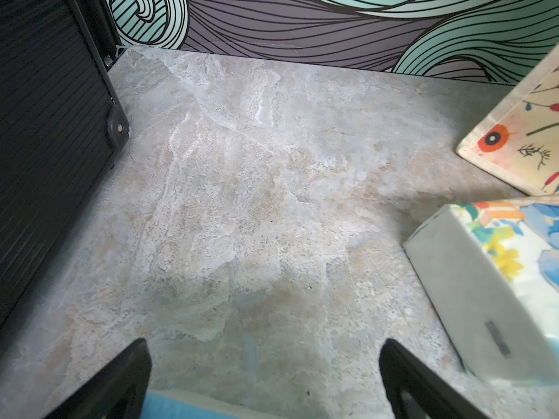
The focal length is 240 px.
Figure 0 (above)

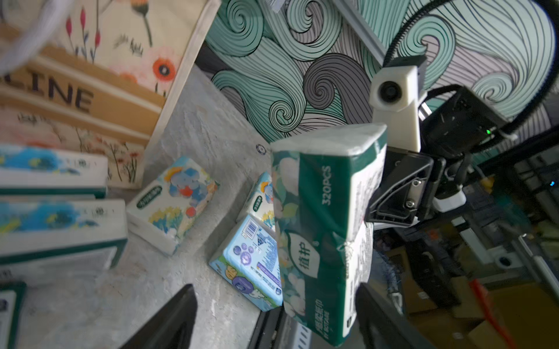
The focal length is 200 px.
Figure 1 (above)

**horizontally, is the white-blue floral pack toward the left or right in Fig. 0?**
right

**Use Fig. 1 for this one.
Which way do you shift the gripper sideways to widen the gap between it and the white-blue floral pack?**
right

